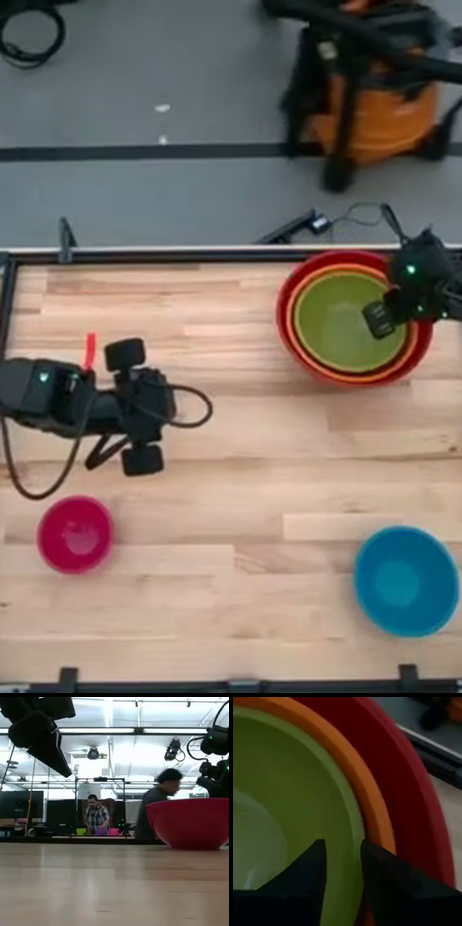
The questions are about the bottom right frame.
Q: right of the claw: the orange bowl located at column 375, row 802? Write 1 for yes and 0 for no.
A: 1
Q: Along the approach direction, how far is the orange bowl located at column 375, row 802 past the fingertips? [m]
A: Something like 0.005 m.
